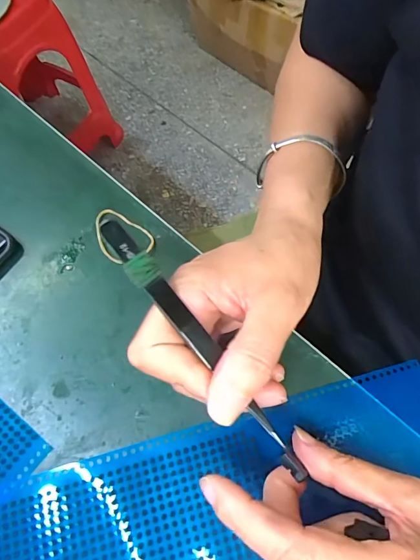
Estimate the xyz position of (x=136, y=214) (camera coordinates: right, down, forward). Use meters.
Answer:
(-0.053, -0.047, 0.279)

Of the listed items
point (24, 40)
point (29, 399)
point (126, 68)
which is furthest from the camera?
point (126, 68)

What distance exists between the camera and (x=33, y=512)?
0.21m

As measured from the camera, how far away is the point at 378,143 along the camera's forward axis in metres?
0.25

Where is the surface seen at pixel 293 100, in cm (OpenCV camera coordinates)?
(6.8, -14.6, 31.8)

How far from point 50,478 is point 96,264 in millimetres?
131

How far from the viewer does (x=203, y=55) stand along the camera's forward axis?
57.41 inches

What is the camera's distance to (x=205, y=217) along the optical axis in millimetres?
1155

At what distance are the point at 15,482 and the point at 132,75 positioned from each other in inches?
57.04

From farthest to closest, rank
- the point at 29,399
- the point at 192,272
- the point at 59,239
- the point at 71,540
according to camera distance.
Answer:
the point at 59,239 → the point at 29,399 → the point at 71,540 → the point at 192,272

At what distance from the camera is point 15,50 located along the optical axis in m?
0.85

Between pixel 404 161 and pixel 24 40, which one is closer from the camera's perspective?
pixel 404 161

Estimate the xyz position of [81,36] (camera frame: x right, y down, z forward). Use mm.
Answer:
(-484, -912, 1461)

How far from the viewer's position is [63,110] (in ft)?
4.28

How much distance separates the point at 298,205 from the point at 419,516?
0.16 metres

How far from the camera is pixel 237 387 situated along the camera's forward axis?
0.538 ft

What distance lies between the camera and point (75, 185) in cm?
29.3

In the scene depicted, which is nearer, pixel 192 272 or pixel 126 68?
pixel 192 272

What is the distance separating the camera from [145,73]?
1390 mm

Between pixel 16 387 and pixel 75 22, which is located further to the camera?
pixel 75 22

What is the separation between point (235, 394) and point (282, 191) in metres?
0.13

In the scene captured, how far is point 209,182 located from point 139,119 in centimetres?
34.7

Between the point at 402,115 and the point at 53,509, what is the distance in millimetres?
286
